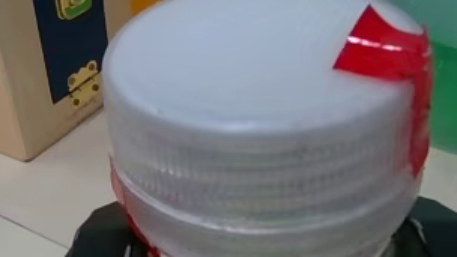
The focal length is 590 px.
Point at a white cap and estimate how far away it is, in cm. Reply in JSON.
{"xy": [262, 167], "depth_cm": 5.7}
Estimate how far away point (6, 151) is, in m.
0.360
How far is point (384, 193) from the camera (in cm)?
6.4
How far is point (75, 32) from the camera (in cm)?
35.7
